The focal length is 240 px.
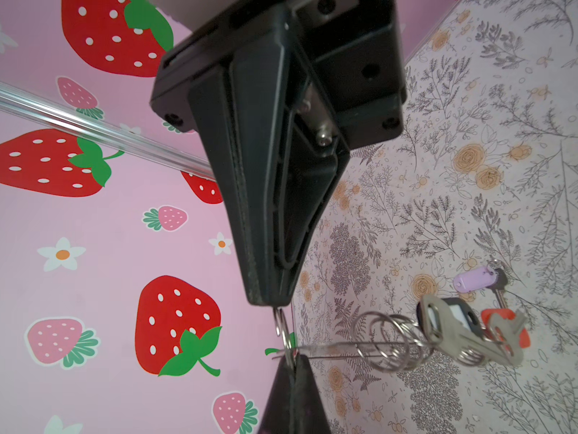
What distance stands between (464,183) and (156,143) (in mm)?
675

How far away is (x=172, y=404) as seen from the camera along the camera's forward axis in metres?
0.430

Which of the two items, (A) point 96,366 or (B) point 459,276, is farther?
(A) point 96,366

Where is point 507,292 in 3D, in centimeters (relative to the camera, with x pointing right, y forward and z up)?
(24.9, 26.6, -8.1)

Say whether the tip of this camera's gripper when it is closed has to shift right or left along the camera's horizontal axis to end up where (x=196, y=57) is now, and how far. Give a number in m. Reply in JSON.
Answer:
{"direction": "left", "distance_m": 0.038}

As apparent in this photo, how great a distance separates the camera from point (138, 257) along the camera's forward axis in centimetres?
52.3

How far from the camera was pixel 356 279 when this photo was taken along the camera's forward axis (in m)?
0.459

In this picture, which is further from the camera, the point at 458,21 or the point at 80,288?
the point at 80,288

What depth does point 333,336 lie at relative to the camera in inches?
18.71

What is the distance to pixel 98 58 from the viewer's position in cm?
49.0

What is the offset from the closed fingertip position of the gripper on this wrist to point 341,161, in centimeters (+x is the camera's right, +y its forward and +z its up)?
(2.4, 2.8, 8.0)

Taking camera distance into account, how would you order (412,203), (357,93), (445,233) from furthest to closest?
(412,203), (445,233), (357,93)

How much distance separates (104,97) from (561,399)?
2.747 ft

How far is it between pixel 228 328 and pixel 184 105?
527 mm

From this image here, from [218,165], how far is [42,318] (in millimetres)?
520

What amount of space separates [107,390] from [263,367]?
286mm

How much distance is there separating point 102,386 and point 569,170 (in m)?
0.692

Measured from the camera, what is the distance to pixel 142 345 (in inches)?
17.75

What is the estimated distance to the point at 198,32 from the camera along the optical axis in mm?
105

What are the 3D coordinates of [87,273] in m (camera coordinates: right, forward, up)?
(-0.378, 0.463, -0.100)

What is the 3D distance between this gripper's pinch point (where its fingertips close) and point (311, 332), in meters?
0.482

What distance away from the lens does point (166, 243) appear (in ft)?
1.865

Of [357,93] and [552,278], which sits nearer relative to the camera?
[357,93]

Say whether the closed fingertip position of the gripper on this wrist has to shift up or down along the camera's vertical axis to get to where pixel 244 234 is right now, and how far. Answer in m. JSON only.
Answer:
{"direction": "up", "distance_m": 0.049}

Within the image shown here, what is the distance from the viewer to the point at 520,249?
265 mm

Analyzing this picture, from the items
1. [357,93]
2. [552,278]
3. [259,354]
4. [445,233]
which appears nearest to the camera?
[357,93]

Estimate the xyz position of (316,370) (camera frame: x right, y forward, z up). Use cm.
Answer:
(5.9, 49.2, -29.9)
